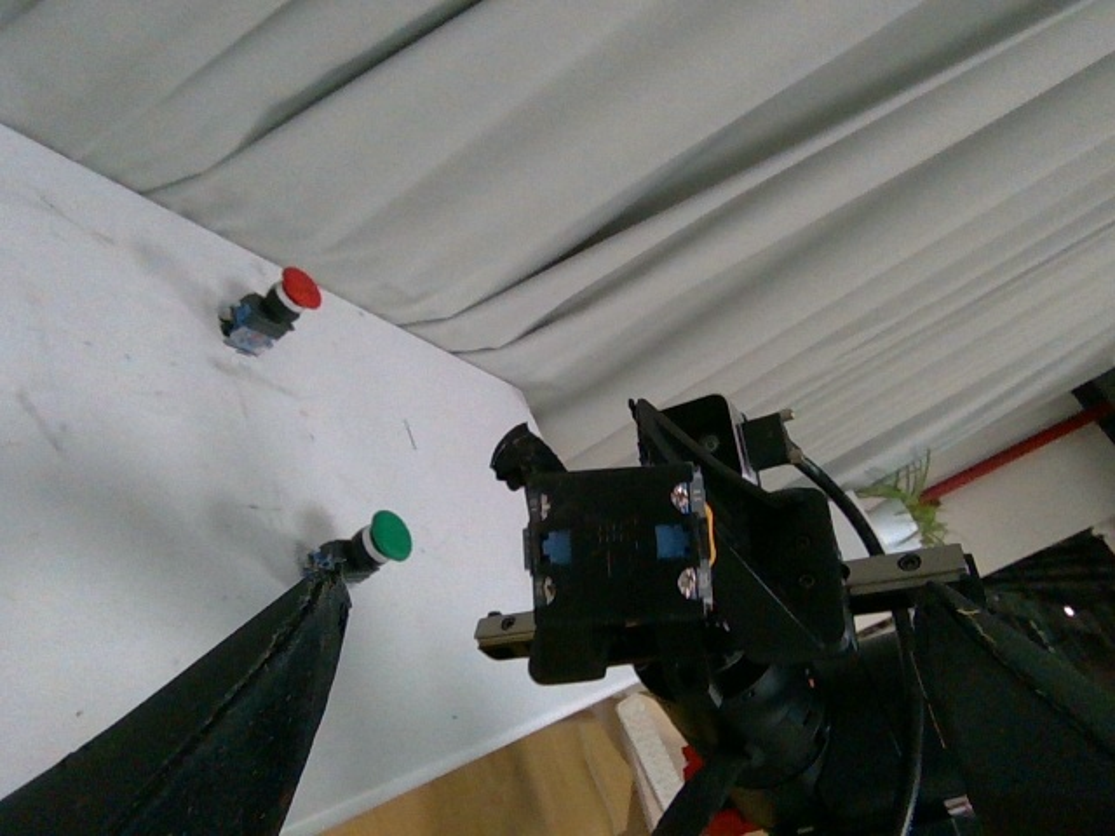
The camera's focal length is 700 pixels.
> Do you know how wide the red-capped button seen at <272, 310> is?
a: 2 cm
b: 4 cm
b
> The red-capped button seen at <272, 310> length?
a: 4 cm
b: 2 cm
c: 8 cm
c
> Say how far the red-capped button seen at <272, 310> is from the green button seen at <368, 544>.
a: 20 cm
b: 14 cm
a
